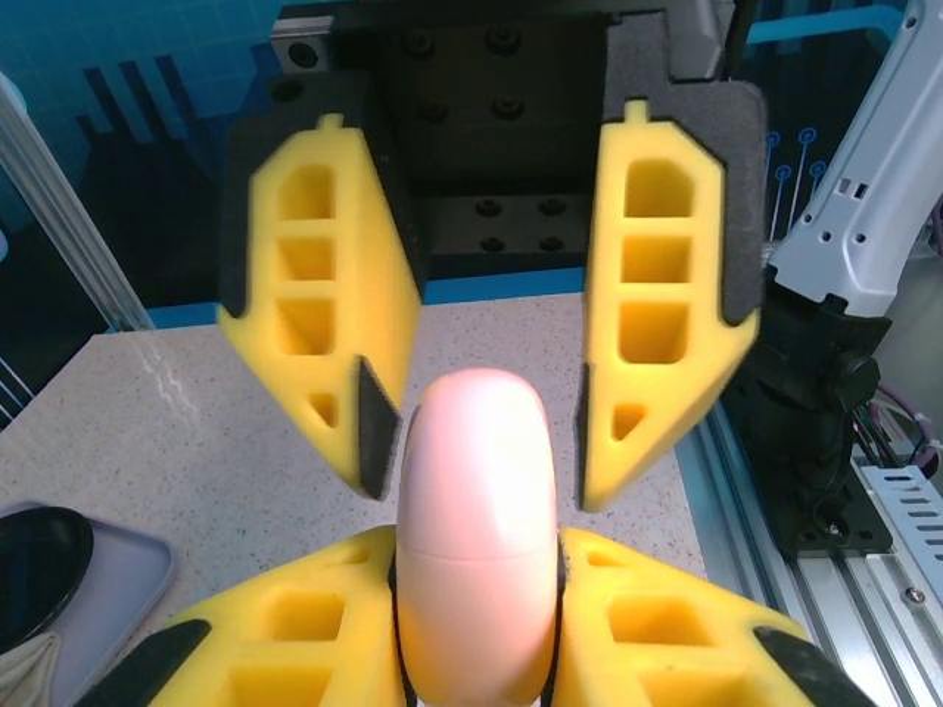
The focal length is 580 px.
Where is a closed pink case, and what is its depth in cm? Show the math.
Location: (479, 503)
Edge pixels: (397, 537), (557, 537)
Span in pixels = 557 - 397 = 160 px
Physical span: about 1.9 cm
Distance from the camera = focal length * physical span / span in pixels = 580 * 1.9 / 160 = 6.9 cm
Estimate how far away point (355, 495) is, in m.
0.481
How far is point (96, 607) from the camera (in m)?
0.430
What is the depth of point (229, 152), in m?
0.103
